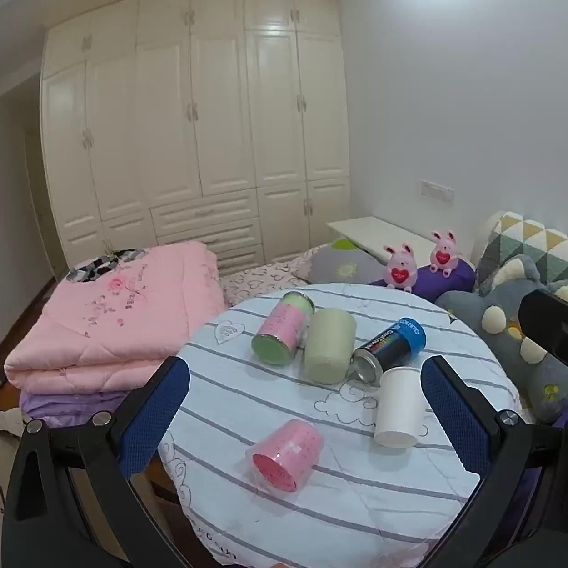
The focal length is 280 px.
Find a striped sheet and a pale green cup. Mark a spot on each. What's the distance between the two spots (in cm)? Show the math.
Striped sheet: at (373, 506), depth: about 21.7 cm
Pale green cup: at (331, 336), depth: about 40.3 cm
Gap in the image plane: about 16.2 cm
Depth gap = 40.3 - 21.7 = 18.6 cm
Total distance = sqrt(gap in the image plane^2 + depth gap^2) = sqrt(16.2^2 + 18.6^2) = 24.7 cm
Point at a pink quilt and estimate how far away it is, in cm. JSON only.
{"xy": [103, 334], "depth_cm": 74.3}
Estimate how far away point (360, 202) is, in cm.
216.9
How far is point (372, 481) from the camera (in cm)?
24.7
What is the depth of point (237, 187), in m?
1.921
